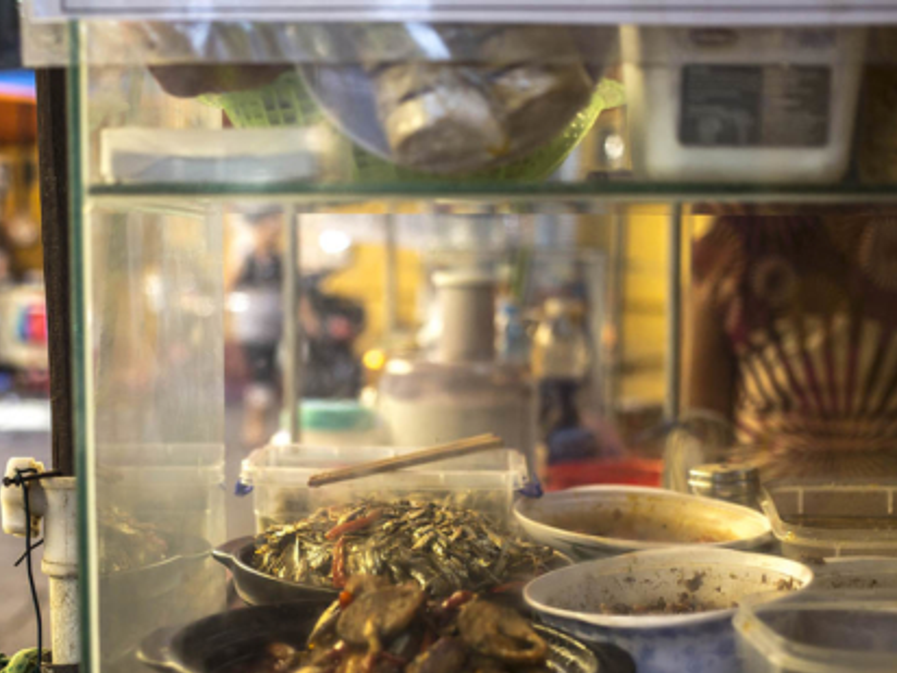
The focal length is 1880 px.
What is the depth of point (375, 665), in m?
1.060
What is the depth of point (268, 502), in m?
1.465
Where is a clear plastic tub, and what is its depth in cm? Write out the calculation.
Pixel: (421, 482)
Edges: (238, 482), (532, 484)
Size in the image = sqrt((532 - 238)^2 + (484 - 482)^2) = 294 px
Actual size ≈ 23.1 cm
Distance = focal length * actual size / size in the image = 1880 * 23.1 / 294 = 147.7 cm
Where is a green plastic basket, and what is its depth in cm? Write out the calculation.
Pixel: (377, 168)
Edges: (203, 99), (573, 147)
Size in the image = sqrt((573 - 203)^2 + (147 - 99)^2) = 373 px
Actual size ≈ 21.3 cm
Distance = focal length * actual size / size in the image = 1880 * 21.3 / 373 = 107.4 cm
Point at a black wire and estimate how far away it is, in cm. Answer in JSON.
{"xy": [35, 606], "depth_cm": 133.7}
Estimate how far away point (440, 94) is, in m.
1.013
